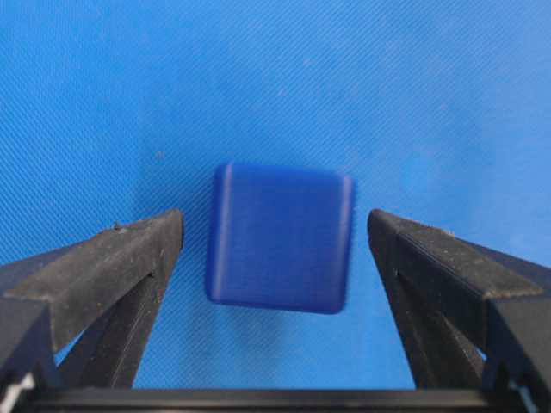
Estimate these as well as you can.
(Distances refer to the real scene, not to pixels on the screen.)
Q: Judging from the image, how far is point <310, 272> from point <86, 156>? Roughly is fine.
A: 3 in
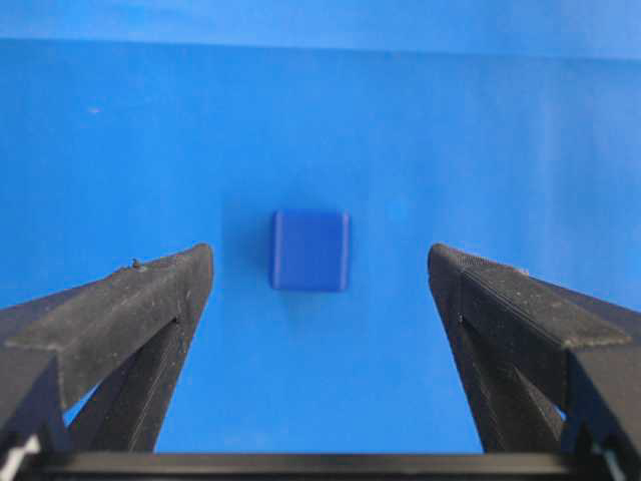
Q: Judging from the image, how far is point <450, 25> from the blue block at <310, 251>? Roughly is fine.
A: 6 in
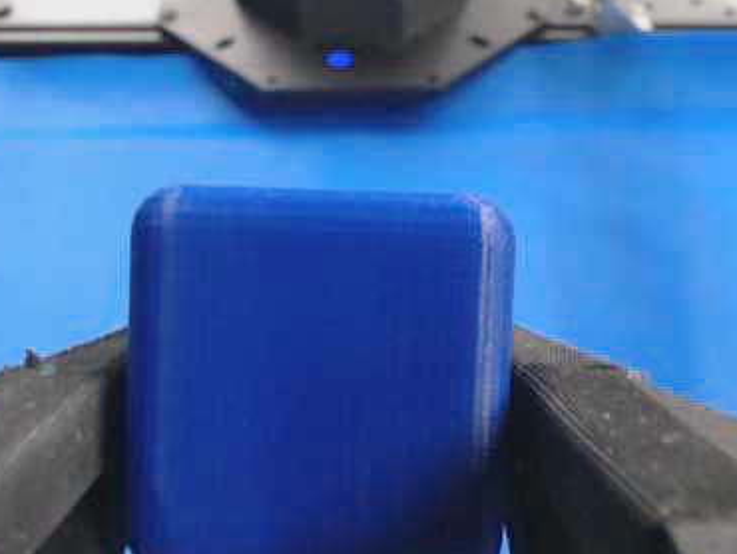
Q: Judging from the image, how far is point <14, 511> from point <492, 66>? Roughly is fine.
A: 19 in
